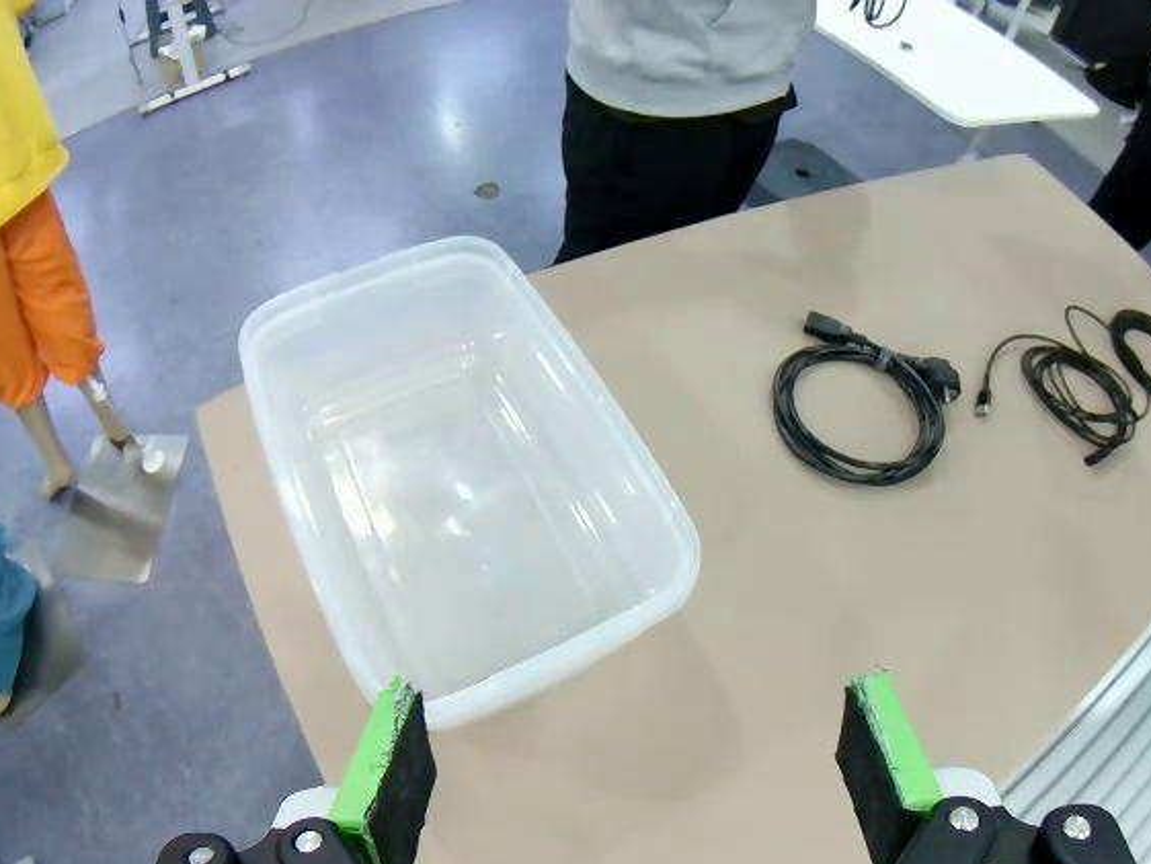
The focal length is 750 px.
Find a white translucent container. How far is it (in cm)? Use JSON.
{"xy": [489, 528], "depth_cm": 53.4}
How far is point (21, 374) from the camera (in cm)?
111.0
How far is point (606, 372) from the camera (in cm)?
63.5
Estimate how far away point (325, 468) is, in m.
0.532
